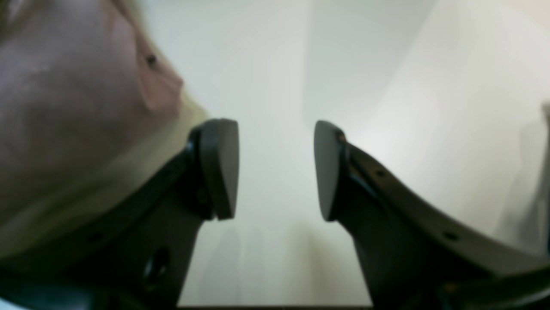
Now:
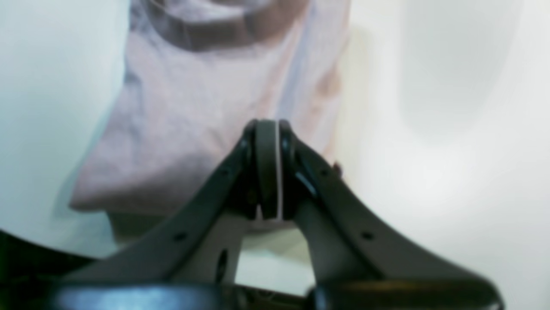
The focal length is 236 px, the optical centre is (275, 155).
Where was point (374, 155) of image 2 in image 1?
[278, 164]
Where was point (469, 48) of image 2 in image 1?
[371, 51]
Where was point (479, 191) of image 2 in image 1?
hidden
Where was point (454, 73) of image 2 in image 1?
[356, 77]
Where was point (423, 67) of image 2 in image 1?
[328, 70]
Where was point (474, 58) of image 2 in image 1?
[375, 61]
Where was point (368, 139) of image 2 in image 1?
[272, 148]
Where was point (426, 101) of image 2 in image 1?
[329, 107]
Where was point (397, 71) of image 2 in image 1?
[302, 75]
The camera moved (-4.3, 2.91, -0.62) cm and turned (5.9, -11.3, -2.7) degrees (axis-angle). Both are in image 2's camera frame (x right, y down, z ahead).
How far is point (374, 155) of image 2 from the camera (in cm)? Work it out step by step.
Match in image 1: (278, 164)
Lens distortion: small
Without the rotation = (278, 164) rotated by (-5.9, 11.3, 2.7) degrees = (325, 190)
Shift in x = 325 - 374 = -49 px
Pixels from centre = 325 - 275 = 50 px
Depth = (focal length · move right - pixels from centre · move ahead) / shift = (236 · (-4.3) - 50 · (-0.62)) / (-49) = (-1014.8 - (-31)) / (-49) = -983.8 / (-49) = 20.1 cm
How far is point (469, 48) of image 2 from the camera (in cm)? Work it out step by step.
Match in image 1: (371, 51)
Lens distortion: small
Without the rotation = (371, 51) rotated by (-5.9, 11.3, 2.7) degrees = (430, 75)
Shift in x = 430 - 469 = -39 px
Pixels from centre = 430 - 275 = 155 px
Depth = (focal length · move right - pixels from centre · move ahead) / shift = (236 · (-4.3) - 155 · (-0.62)) / (-39) = (-1014.8 - (-96.1)) / (-39) = -918.7 / (-39) = 23.6 cm
